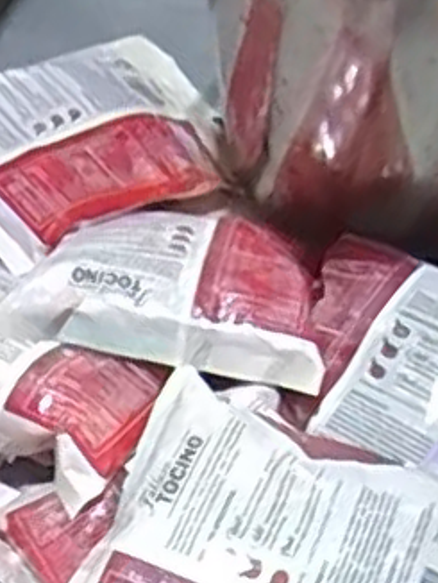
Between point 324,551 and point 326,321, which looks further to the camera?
point 326,321

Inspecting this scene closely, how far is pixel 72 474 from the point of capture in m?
0.429

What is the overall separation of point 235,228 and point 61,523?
0.167 metres

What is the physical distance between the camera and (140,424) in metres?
0.445

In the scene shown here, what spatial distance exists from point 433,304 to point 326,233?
0.277 feet

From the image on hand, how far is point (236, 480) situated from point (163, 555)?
4.1cm

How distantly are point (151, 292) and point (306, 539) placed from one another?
138 mm

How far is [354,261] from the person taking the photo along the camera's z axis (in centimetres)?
49.8

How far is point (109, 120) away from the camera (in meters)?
0.581

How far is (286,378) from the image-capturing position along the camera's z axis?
0.450 m

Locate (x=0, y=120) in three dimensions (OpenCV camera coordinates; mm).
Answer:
(-113, -87, 571)

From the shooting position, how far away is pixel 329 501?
0.392 metres

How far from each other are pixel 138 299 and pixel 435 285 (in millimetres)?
135

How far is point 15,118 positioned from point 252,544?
28.6 centimetres

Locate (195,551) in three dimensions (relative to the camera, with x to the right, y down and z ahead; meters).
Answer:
(-0.009, 0.097, 0.385)

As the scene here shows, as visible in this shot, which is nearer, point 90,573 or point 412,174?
point 90,573

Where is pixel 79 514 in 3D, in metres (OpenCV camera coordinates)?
(-0.058, 0.092, 0.428)

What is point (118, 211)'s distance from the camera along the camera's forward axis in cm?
52.8

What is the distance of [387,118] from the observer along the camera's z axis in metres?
0.544

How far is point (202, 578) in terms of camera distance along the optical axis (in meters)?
0.380
